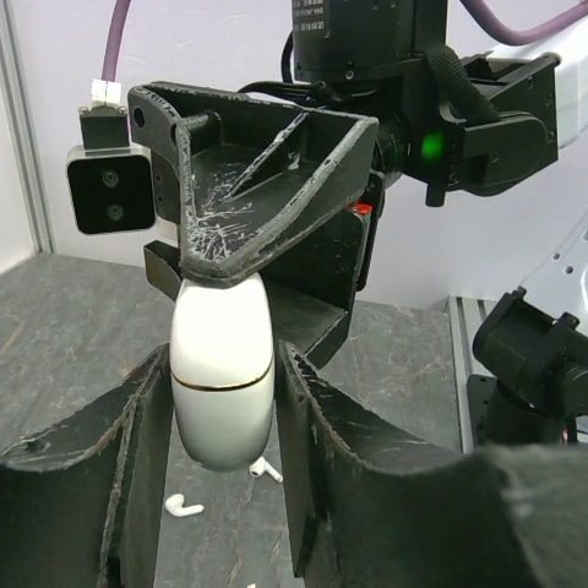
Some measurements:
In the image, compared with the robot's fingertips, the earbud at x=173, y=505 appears lower.
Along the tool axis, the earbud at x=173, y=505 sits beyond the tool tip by 3.8cm.
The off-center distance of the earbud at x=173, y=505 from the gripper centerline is 4.6cm to the left.
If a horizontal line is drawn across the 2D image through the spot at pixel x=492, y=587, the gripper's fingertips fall above it.
